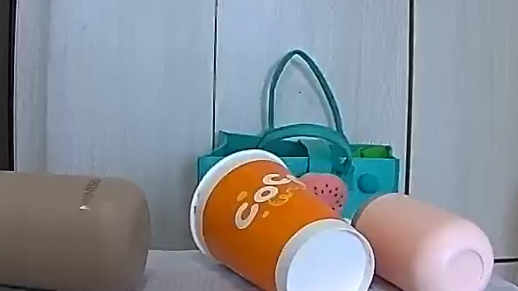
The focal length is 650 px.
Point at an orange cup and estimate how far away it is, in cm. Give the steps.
Location: (258, 219)
Opposite edges: (253, 283), (311, 193)
Apparent size = sqrt((311 - 253)^2 + (283 - 193)^2) = 107 px
True size: about 6.8 cm
Distance = focal length * true size / apparent size = 650 * 6.8 / 107 = 41.3 cm
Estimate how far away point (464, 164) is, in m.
1.21
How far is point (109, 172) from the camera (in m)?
1.12
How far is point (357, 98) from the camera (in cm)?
116.2
